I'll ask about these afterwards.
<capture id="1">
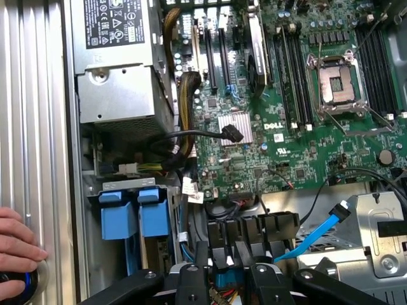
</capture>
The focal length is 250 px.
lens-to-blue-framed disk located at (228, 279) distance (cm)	15.0
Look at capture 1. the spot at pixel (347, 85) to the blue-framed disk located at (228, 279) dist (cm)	33.4
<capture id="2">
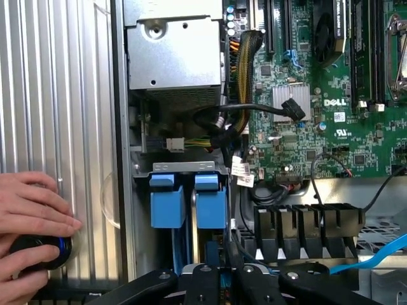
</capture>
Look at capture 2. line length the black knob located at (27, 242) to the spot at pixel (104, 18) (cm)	30.4
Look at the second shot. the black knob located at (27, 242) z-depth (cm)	29.3
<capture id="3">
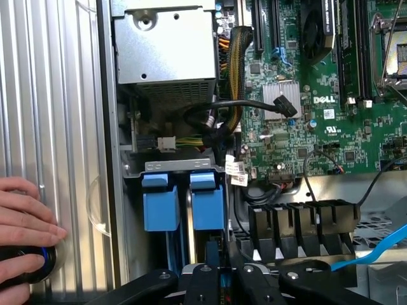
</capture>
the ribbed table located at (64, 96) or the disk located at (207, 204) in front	disk
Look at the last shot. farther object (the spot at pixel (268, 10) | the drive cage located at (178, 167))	spot at pixel (268, 10)
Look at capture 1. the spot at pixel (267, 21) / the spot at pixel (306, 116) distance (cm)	15.3
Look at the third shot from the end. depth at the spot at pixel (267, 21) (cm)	36.8
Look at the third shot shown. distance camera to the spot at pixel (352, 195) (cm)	31.8
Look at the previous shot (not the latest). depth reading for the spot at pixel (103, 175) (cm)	34.4
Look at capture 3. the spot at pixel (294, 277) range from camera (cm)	10.3
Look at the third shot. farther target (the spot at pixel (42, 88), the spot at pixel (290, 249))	spot at pixel (42, 88)
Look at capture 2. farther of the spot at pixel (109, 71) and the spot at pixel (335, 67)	spot at pixel (109, 71)
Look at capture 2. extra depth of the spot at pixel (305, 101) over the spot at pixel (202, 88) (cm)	12.3
